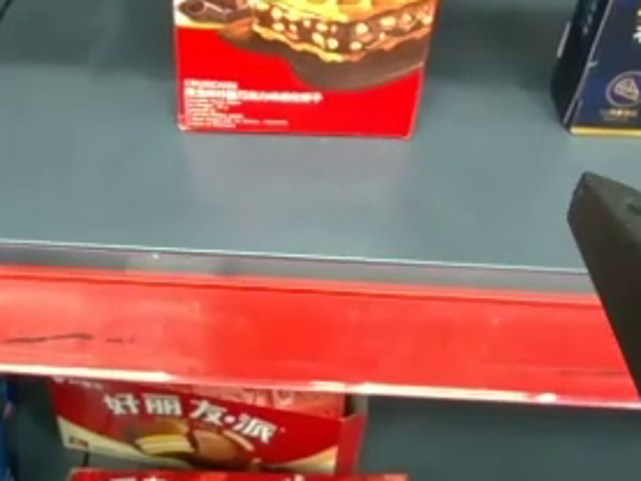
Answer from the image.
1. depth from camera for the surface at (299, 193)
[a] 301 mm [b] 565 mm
[a]
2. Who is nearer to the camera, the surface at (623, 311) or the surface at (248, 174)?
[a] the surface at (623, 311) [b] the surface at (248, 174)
[a]
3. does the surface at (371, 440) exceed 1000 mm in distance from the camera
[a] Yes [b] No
[b]
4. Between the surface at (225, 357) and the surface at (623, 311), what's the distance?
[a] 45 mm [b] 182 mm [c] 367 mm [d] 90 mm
[b]
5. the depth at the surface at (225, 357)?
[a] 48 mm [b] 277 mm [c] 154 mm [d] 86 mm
[b]
